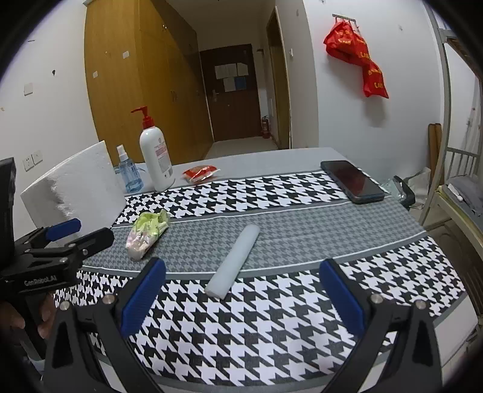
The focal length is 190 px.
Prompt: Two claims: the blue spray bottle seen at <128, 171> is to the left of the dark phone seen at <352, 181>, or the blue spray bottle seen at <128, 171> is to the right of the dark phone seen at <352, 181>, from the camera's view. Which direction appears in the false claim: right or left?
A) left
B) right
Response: B)

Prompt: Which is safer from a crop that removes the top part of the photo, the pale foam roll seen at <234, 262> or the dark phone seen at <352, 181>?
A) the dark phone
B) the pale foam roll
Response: B)

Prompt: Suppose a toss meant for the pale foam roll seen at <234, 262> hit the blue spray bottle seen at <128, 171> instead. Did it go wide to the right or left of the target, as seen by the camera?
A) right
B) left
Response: B)

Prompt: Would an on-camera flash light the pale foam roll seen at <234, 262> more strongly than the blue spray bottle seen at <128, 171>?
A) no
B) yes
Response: B)

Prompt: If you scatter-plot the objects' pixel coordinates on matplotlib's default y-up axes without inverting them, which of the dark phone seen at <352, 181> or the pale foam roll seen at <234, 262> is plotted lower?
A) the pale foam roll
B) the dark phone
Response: B)

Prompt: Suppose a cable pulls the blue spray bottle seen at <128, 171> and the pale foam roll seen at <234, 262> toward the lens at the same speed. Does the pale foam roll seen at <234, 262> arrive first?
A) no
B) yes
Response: B)

